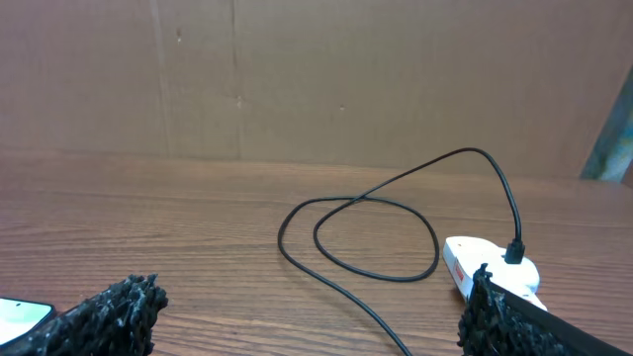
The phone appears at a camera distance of 0.29 m.
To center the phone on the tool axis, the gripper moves 0.26 m to the left and 0.16 m down.
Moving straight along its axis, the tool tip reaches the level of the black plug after 0.17 m.
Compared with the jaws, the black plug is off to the right.
